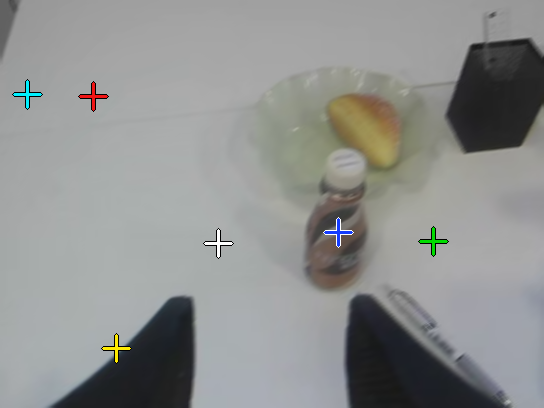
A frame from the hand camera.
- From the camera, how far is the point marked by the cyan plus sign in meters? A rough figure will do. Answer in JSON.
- {"estimate_m": 0.72}
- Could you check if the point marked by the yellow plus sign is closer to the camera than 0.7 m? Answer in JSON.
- {"estimate": true}
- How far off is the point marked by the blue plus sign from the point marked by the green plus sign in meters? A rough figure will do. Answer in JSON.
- {"estimate_m": 0.16}
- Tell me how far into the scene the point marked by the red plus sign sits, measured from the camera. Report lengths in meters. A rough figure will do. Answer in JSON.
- {"estimate_m": 0.71}
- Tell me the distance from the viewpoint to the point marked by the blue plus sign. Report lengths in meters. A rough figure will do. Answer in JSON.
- {"estimate_m": 0.43}
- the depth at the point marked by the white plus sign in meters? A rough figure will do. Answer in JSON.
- {"estimate_m": 0.54}
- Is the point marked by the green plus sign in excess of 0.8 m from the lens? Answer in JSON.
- {"estimate": false}
